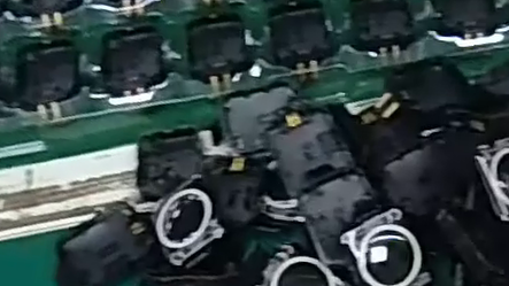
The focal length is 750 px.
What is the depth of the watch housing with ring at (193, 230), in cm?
34.1
